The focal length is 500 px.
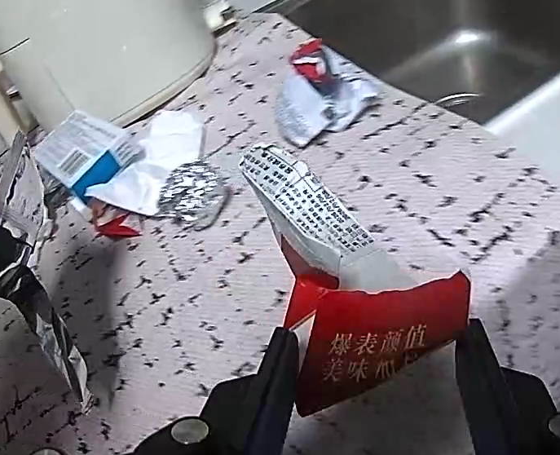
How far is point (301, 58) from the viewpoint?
319 mm

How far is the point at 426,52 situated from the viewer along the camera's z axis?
2.061 ft

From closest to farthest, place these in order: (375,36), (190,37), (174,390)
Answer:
1. (174,390)
2. (190,37)
3. (375,36)

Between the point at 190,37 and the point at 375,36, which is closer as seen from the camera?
the point at 190,37

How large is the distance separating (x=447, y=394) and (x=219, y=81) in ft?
1.132

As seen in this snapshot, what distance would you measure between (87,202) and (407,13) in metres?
0.466

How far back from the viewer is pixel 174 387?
26.8 cm

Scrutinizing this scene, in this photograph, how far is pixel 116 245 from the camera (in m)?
0.369

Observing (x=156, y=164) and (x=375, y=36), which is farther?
(x=375, y=36)

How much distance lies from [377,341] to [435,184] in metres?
0.189

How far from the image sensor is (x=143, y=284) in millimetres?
332

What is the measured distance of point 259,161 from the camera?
0.144 m

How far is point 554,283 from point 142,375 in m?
0.251

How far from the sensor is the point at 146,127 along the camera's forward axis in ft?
1.522

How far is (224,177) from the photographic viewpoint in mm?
365

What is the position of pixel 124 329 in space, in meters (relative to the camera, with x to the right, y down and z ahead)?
(-0.103, 0.066, 0.311)

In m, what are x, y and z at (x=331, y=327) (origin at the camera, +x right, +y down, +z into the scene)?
(0.011, 0.023, 0.114)

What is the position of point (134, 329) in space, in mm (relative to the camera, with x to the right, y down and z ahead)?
(-95, 65, 308)

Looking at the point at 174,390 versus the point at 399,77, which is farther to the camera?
the point at 399,77

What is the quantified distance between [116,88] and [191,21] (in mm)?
97

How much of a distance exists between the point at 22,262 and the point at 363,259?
0.183m

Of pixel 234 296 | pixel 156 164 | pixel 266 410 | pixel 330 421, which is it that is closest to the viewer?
pixel 266 410

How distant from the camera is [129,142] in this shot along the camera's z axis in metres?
0.380
